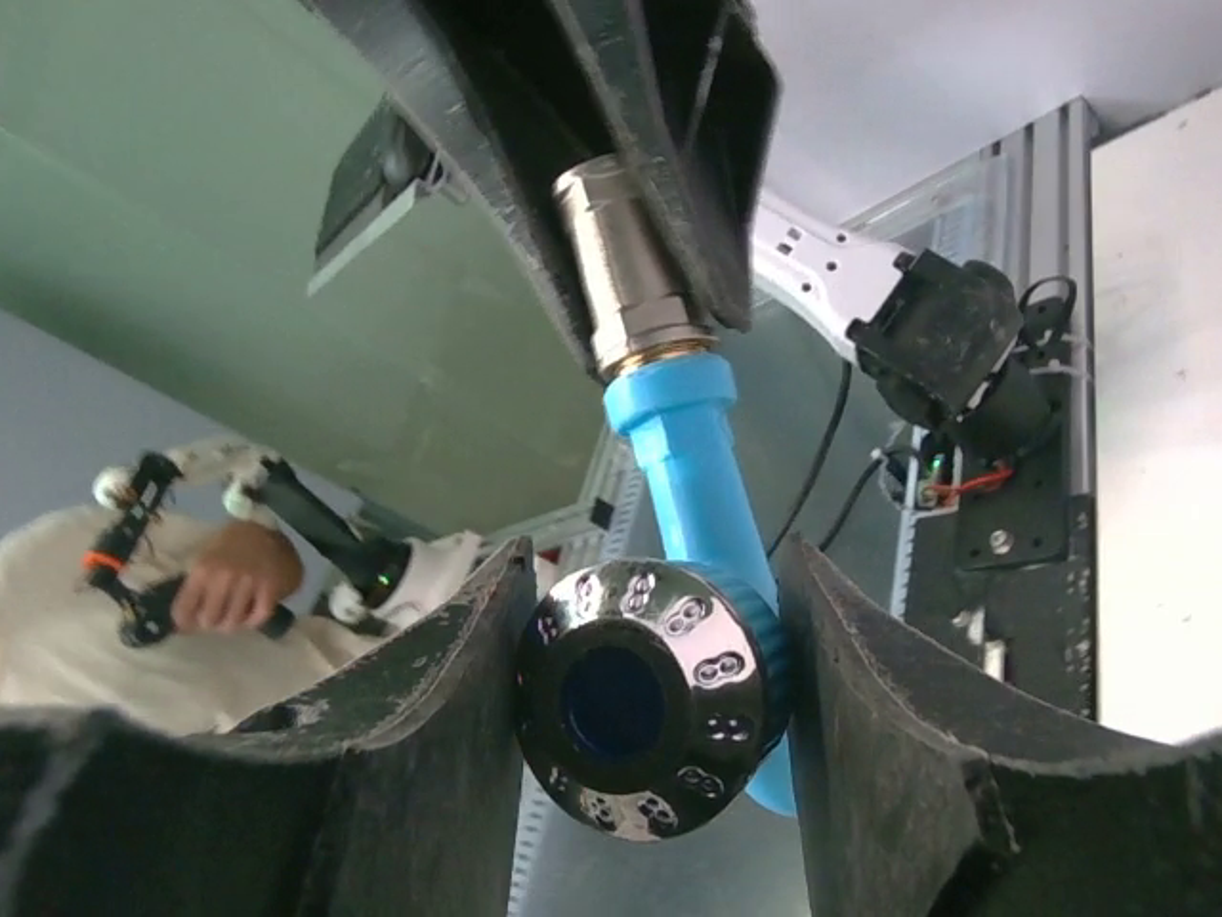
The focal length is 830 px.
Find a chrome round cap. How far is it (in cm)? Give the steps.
Pixel: (650, 721)
Edges: (617, 560), (673, 835)
Apparent size = √((673 - 617)² + (835 - 560)²) = 281 px
Physical size ≈ 3.9 cm
Depth = focal length × physical size / apparent size = 830 × 3.9 / 281 = 11.5 cm
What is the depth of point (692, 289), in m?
0.163
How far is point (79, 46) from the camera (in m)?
1.107
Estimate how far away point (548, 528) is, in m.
0.936
